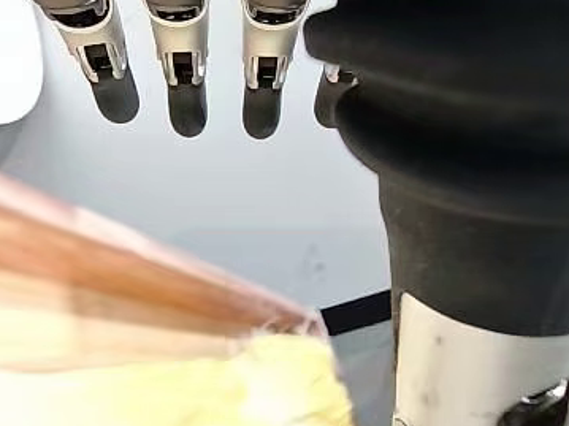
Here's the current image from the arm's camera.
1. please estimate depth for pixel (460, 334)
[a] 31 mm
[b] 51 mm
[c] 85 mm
[c]
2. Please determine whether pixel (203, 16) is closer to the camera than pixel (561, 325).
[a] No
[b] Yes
[a]
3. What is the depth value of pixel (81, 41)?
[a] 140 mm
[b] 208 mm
[a]
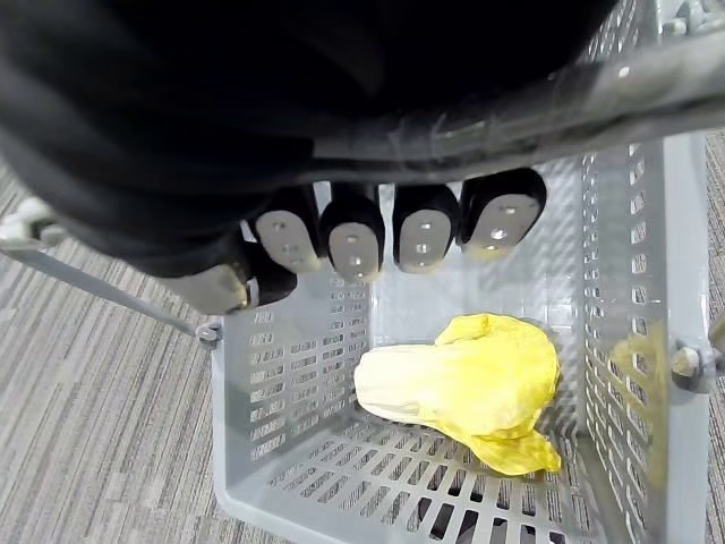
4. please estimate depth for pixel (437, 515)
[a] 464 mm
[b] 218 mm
[b]
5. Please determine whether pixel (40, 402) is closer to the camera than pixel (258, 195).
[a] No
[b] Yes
[a]
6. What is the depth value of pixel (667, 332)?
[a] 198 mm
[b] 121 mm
[b]
